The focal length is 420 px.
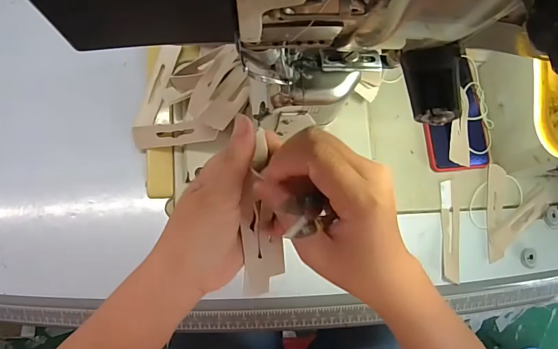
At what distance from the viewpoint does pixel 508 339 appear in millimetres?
1073

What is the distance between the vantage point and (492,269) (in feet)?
1.40

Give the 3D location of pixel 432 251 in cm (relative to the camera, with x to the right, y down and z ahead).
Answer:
(17.2, 8.0, 43.7)

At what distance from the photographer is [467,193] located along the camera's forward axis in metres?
0.44

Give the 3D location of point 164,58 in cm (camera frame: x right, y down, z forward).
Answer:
(-12.7, -13.3, 45.3)

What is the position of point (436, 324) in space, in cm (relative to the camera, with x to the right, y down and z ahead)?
(11.8, 10.5, 27.8)

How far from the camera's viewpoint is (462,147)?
44.1cm

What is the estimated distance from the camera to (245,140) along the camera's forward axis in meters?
0.25

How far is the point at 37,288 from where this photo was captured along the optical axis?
0.40 m

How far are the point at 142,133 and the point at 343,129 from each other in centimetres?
21.8

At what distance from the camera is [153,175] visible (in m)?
0.44

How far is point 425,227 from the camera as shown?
44.7 cm

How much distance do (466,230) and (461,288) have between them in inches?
2.51

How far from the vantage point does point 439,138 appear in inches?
17.46
